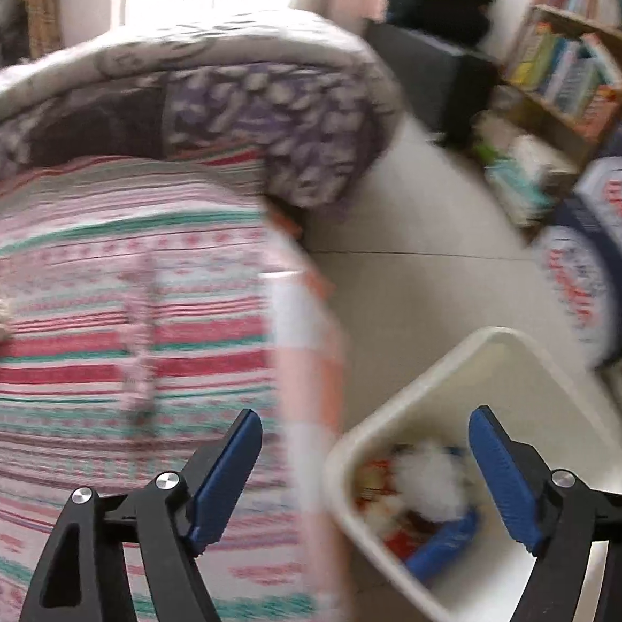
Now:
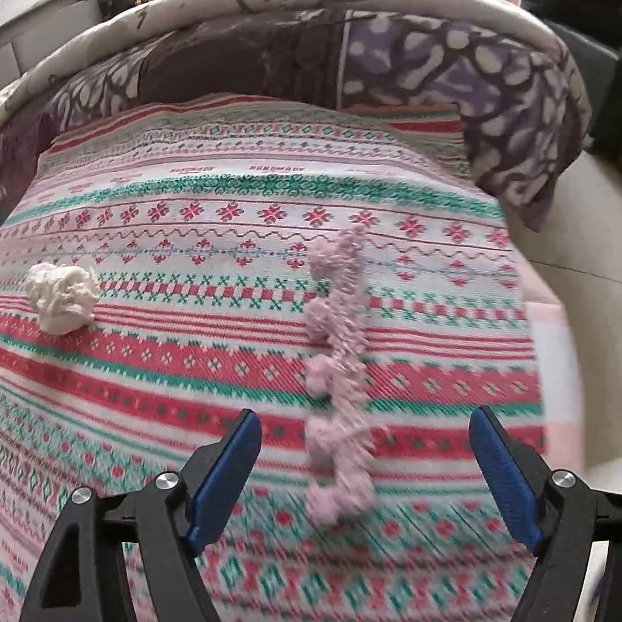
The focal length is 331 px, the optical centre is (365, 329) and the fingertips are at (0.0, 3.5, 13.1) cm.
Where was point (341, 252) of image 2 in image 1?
[145, 264]
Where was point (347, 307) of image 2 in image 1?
[145, 297]
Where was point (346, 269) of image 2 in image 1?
[147, 275]
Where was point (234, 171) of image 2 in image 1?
[89, 222]
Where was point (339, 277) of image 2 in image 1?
[142, 280]
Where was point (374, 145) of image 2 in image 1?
[183, 185]
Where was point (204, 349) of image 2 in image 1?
[72, 336]
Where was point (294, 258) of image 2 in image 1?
[120, 273]
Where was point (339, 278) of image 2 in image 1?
[142, 281]
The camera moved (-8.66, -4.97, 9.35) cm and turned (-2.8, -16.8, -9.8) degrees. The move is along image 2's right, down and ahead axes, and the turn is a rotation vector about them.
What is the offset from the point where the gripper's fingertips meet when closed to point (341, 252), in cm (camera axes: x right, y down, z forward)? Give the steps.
Same point in image 1: (145, 264)
Lens distortion: too large to triangulate
Depth ≈ 17.1 cm
Right of the camera = (x - centre x) × depth / focal length = (341 - 365) × 17.1 / 331 = -1.2 cm
Down from the camera = (y - centre y) × depth / focal length = (252 - 329) × 17.1 / 331 = -4.0 cm
From the fingertips = (right, down, depth) - fingertips = (-1.2, -4.0, 17.1) - (0.0, 3.5, 13.1) = (-1.2, -7.5, 4.0) cm
If I closed now, would that point be between the fingertips? no
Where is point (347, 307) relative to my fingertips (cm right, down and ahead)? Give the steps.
Same point in image 1: (145, 297)
Lens distortion: too large to triangulate
Depth ≈ 15.4 cm
Right of the camera = (x - centre x) × depth / focal length = (347 - 365) × 15.4 / 331 = -0.8 cm
Down from the camera = (y - centre y) × depth / focal length = (307 - 329) × 15.4 / 331 = -1.0 cm
From the fingertips = (right, down, depth) - fingertips = (-0.8, -1.0, 15.4) - (0.0, 3.5, 13.1) = (-0.8, -4.5, 2.3) cm
If I closed now, would that point be between the fingertips? no
